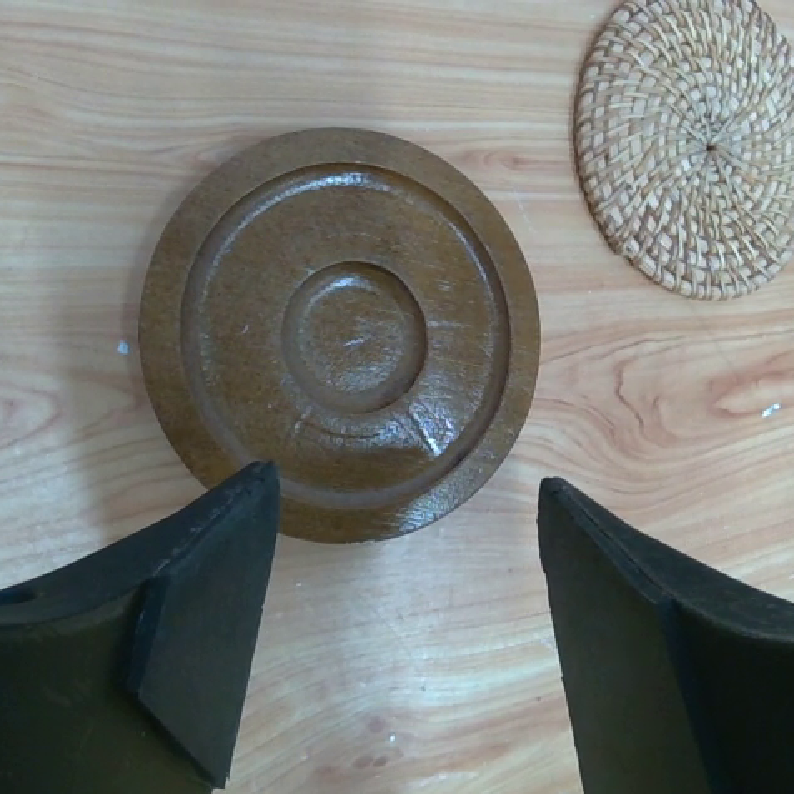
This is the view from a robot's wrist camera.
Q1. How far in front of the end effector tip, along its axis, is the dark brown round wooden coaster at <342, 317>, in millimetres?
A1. 47

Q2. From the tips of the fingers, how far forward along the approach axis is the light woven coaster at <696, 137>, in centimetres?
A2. 13.3

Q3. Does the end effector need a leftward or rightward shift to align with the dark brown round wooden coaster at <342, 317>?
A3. left

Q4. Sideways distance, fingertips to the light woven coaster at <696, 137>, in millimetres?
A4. right 96

